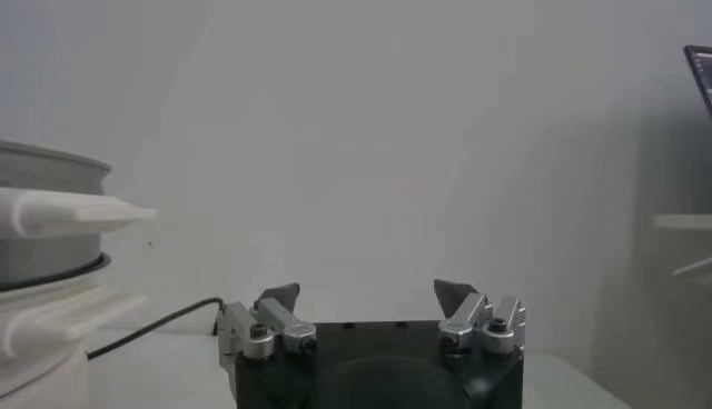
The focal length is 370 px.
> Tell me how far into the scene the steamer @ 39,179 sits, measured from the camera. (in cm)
18.7 cm
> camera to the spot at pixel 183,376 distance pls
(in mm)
411 mm
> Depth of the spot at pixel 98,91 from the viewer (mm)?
527 mm
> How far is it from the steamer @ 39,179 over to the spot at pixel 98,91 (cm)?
43.2 cm
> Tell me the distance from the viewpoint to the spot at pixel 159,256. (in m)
0.511 m
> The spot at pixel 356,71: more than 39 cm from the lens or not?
Yes
